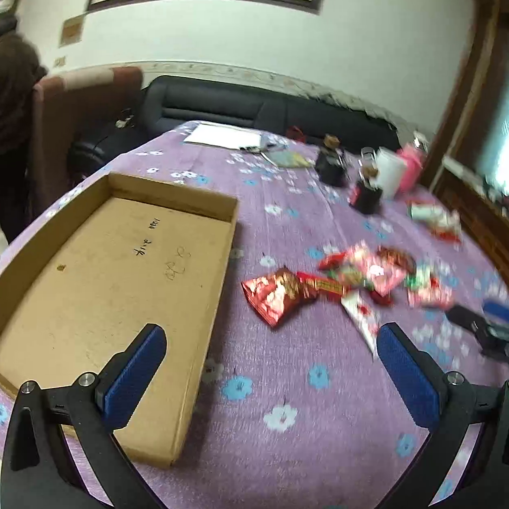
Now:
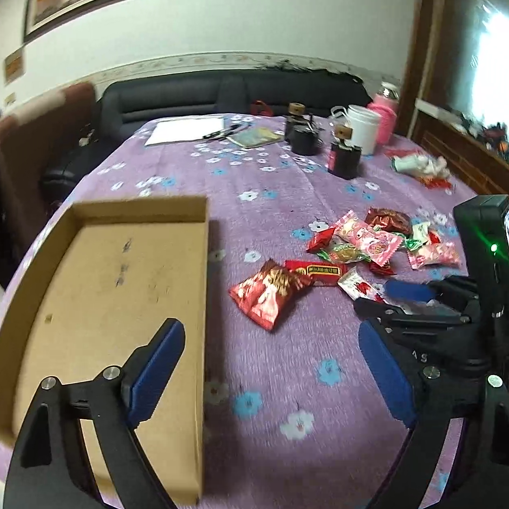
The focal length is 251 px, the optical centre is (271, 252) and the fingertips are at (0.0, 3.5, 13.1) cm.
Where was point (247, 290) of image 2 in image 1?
[259, 286]
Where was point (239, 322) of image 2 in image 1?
[245, 313]
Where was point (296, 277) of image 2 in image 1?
[305, 286]
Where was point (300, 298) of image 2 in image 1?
[304, 306]
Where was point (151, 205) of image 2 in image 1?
[185, 194]
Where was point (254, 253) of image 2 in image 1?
[269, 259]
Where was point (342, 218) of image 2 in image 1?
[354, 246]
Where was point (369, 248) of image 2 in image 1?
[374, 278]
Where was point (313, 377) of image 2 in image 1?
[303, 377]
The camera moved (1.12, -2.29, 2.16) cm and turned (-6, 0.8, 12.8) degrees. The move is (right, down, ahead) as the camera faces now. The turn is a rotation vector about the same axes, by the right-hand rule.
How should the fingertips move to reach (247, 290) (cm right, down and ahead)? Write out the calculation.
Same point in image 1: (259, 286)
Lens distortion: small
Corrected for the turn = (259, 286) rotated by (6, -0.8, -12.8) degrees = (260, 262)
Shift in y = 262 - 290 = -28 px
Pixels from centre = 262 - 252 = 10 px
Depth = (focal length × move down - pixels from centre × move ahead) / shift = (251 × (-2.29) - 10 × 2.16) / (-28) = (-574.79 - 21.6) / (-28) = -596.39 / (-28) = 21.3 cm
Right of the camera = (x - centre x) × depth / focal length = (247 - 271) × 21.3 / 251 = -2.0 cm
Down from the camera = (y - centre y) × depth / focal length = (290 - 252) × 21.3 / 251 = 3.2 cm
From the fingertips = (right, down, depth) - fingertips = (-2.0, 3.2, 21.3) - (0.0, 3.5, 13.1) = (-2.0, -0.3, 8.2) cm
If I closed now, would that point be between the fingertips? no
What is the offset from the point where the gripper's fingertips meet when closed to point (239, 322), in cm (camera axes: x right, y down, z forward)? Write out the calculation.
Same point in image 1: (245, 313)
Lens distortion: small
Corrected for the turn = (245, 313) rotated by (6, -0.8, -12.8) degrees = (253, 291)
Shift in y = 291 - 322 = -31 px
Pixels from centre = 291 - 252 = 39 px
Depth = (focal length × move down - pixels from centre × move ahead) / shift = (251 × (-2.29) - 39 × 2.16) / (-31) = (-574.79 - 84.24) / (-31) = -659.03 / (-31) = 21.3 cm
Right of the camera ≈ -2.8 cm
Down from the camera ≈ 6.1 cm
From the fingertips = (right, down, depth) - fingertips = (-2.8, 6.1, 21.3) - (0.0, 3.5, 13.1) = (-2.8, 2.6, 8.2) cm
If I closed now, would that point be between the fingertips? no
